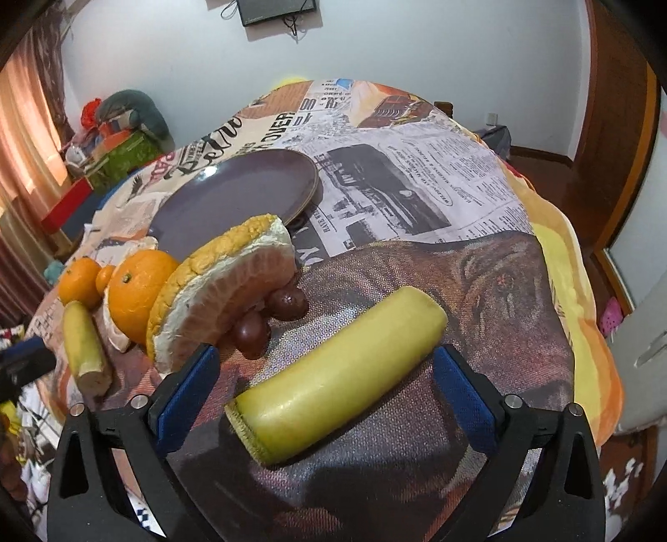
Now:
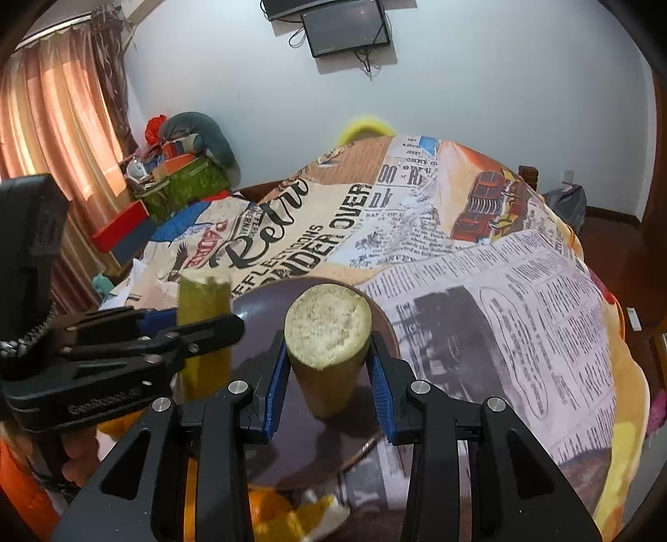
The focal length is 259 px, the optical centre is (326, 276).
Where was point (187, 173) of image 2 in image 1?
[125, 148]
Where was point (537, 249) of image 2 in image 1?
[431, 129]
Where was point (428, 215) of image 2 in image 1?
[339, 119]
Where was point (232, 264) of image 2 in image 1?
[183, 173]
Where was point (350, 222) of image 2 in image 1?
[278, 136]
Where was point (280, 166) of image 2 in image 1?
[211, 131]
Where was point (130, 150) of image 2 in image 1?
[67, 138]
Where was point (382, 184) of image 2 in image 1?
[303, 111]
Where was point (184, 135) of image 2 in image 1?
[120, 113]
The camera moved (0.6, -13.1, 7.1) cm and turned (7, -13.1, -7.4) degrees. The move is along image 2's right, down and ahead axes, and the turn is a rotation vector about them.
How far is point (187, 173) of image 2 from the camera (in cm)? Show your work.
Match in image 1: (125, 148)
Lens distortion: too large to triangulate
Estimated depth ~ 133.0 cm
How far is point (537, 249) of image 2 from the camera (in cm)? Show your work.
Match in image 1: (431, 129)
Lens distortion: too large to triangulate
Estimated depth ~ 23.9 cm
